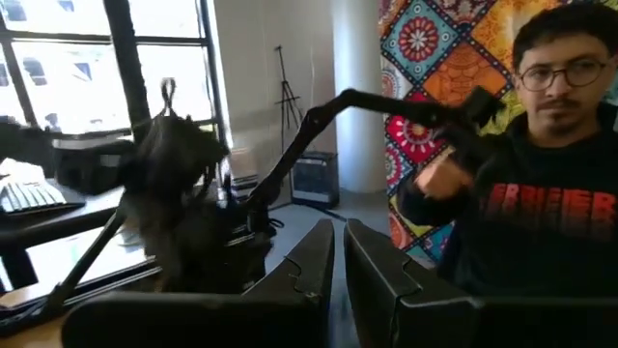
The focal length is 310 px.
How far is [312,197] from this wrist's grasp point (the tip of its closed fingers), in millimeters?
3023

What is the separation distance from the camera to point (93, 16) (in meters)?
2.471

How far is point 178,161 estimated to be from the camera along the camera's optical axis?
307mm

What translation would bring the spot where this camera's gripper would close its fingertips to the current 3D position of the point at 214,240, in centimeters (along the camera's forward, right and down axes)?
(21.7, -11.1, 4.6)

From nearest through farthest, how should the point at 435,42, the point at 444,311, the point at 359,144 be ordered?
the point at 444,311
the point at 435,42
the point at 359,144

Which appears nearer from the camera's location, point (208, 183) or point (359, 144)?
point (208, 183)

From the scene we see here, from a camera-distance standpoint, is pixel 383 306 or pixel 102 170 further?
pixel 102 170

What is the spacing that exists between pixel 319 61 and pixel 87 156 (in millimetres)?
3276

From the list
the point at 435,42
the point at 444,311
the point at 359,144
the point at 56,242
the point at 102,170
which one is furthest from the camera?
the point at 359,144

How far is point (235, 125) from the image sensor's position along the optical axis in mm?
3200

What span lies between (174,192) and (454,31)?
60.25 inches

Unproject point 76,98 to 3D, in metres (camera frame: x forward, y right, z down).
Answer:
(2.535, -1.927, -0.649)

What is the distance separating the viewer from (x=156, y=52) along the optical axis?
9.385 ft

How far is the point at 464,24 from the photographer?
1.397 meters

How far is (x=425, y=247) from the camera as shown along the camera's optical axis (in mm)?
1794

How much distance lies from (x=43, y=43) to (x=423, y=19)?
2.709 meters

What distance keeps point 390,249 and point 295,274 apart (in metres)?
0.027

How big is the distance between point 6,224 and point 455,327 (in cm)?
116.9

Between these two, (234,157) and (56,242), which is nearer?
(56,242)

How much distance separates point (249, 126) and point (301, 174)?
0.764 m

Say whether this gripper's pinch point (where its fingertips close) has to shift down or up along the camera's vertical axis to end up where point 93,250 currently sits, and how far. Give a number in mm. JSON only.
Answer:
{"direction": "down", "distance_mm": 123}

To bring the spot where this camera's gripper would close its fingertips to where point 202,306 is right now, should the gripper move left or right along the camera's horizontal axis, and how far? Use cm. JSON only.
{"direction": "left", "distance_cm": 2.2}

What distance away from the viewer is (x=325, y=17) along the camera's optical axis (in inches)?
126.92

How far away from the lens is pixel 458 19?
1408 mm

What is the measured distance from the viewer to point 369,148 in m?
3.117

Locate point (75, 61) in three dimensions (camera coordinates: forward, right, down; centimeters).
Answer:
(247.7, -189.1, -92.9)

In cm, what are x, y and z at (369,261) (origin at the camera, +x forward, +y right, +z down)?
(7.3, 1.3, 2.0)
